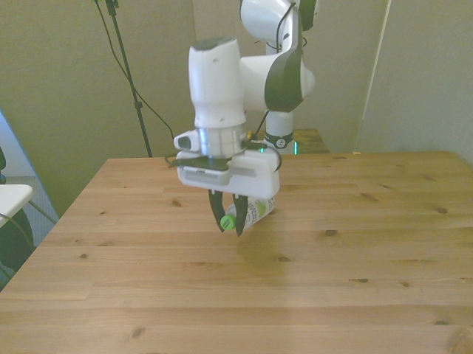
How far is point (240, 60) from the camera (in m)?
0.432
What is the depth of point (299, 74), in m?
0.461
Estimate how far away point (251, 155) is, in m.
0.458
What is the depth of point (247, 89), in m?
0.487
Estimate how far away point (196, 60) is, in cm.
41.8
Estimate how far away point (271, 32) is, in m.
0.607
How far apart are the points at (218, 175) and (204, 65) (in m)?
0.185
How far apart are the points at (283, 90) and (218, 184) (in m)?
0.193
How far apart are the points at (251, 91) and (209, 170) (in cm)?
15.5
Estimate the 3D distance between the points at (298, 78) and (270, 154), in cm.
13.1
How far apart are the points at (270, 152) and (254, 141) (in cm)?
3.2
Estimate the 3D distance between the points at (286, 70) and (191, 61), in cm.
14.8
